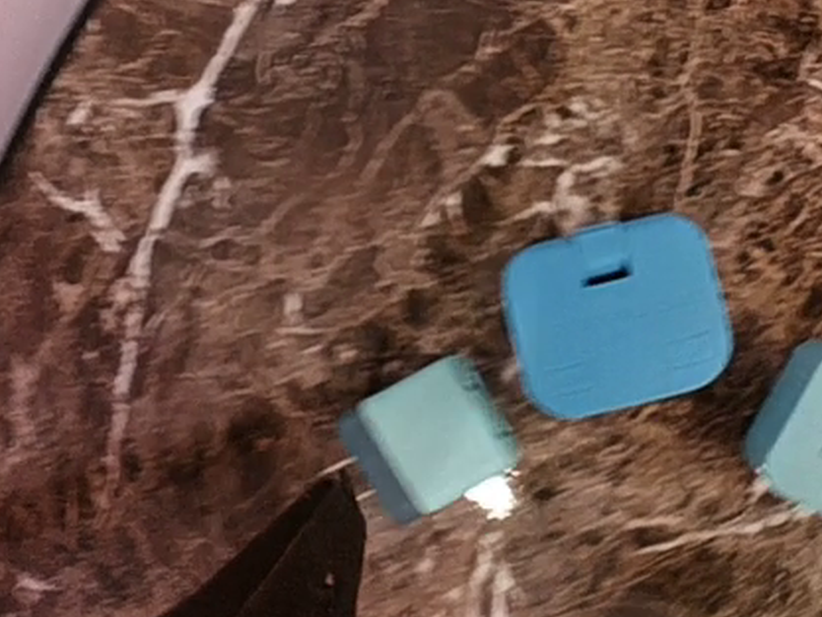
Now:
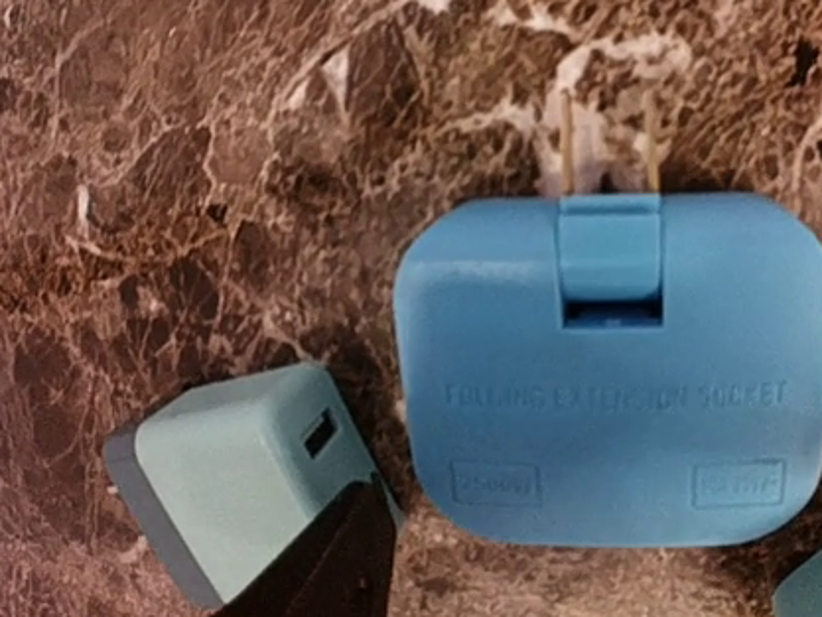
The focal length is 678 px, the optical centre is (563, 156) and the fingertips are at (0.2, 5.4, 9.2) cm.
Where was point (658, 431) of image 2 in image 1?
[642, 330]
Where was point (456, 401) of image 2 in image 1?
[546, 335]
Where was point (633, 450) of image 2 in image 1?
[633, 342]
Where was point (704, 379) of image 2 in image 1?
[657, 298]
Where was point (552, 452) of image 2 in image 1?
[595, 352]
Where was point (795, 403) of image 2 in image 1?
[702, 299]
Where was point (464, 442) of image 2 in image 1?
[553, 356]
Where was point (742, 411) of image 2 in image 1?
[679, 310]
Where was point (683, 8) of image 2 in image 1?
[610, 143]
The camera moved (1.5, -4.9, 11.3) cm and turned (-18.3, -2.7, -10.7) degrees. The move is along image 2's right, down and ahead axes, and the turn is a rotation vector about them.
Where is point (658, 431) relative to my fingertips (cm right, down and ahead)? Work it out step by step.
Match in image 1: (642, 330)
Lens distortion: significant, but it mostly cancels in the depth
Corrected for the turn = (642, 330) rotated by (18.3, 2.7, 10.7) degrees = (659, 125)
Shift in y = 125 − 431 = -306 px
Pixels from centre = 125 − 156 = -31 px
Depth = (focal length × move down − pixels from centre × move ahead) ÷ shift = (678 × (-4.9) − (-31) × 11.3) ÷ (-306) = (-3322.2 − (-350.3)) ÷ (-306) = -2971.9 ÷ (-306) = 9.7 cm
Right of the camera ≈ 1.5 cm
Down from the camera ≈ 4.2 cm
Offset = (right, down, depth) − fingertips = (1.5, 4.2, 9.7) − (0.2, 5.4, 9.2) = (1.3, -1.2, 0.5) cm
Is that point where the fingertips would close? maybe
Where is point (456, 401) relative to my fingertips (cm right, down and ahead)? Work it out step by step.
Match in image 1: (546, 335)
Lens distortion: small
Corrected for the turn = (546, 335) rotated by (18.3, 2.7, 10.7) degrees = (566, 112)
Shift in y = 112 − 401 = -289 px
Pixels from centre = 112 − 156 = -44 px
Depth = (focal length × move down − pixels from centre × move ahead) ÷ shift = (678 × (-4.9) − (-44) × 11.3) ÷ (-289) = (-3322.2 − (-497.2)) ÷ (-289) = -2825 ÷ (-289) = 9.8 cm
Right of the camera ≈ -1.6 cm
Down from the camera ≈ 3.7 cm
Offset = (right, down, depth) − fingertips = (-1.6, 3.7, 9.8) − (0.2, 5.4, 9.2) = (-1.8, -1.7, 0.6) cm
Is that point where the fingertips would close? maybe
